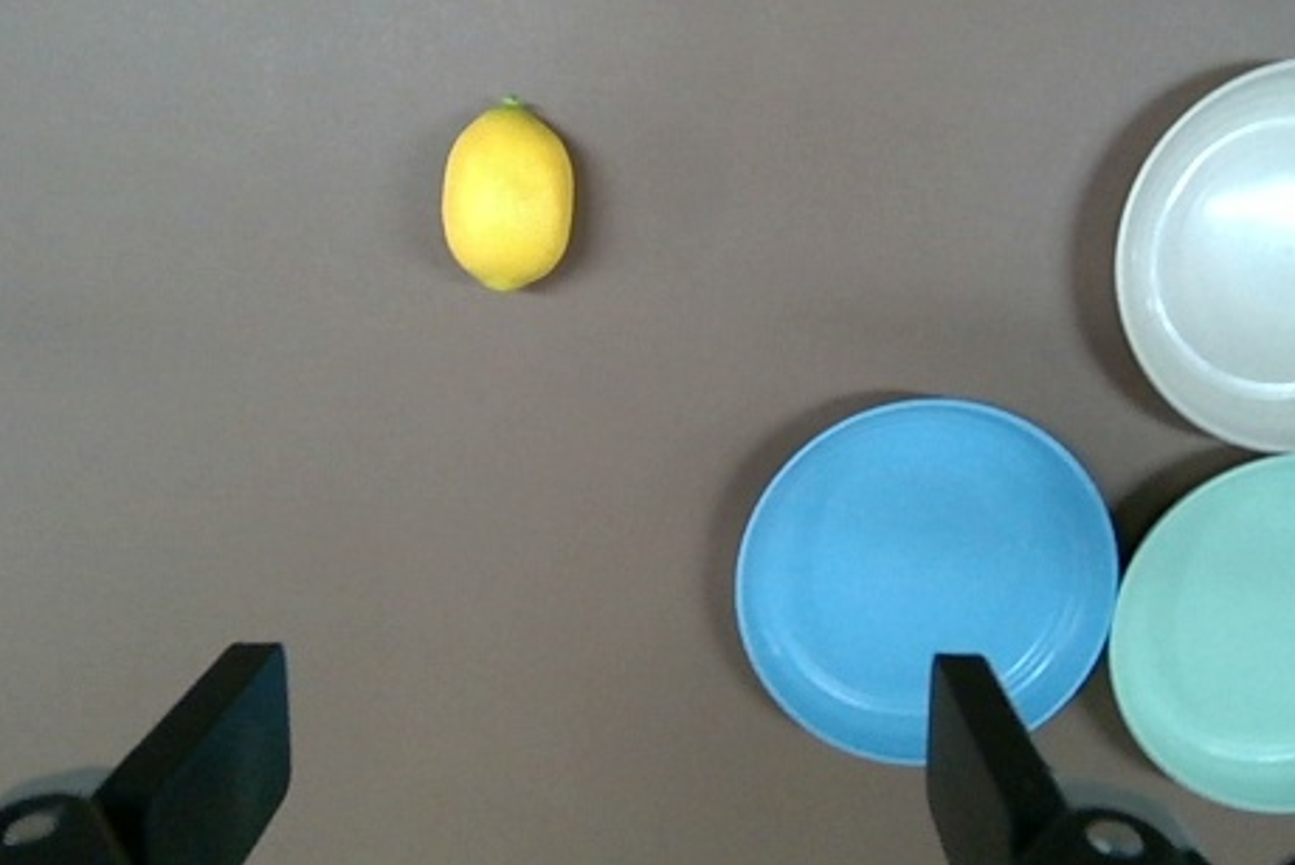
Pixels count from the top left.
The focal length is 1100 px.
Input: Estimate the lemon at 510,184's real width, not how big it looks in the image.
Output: I'd say 6.1cm.
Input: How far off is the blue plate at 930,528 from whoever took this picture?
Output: Somewhere near 57.8cm.
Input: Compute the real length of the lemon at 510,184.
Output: Somewhere around 9.0cm.
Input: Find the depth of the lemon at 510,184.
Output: Roughly 50.5cm from the viewpoint.
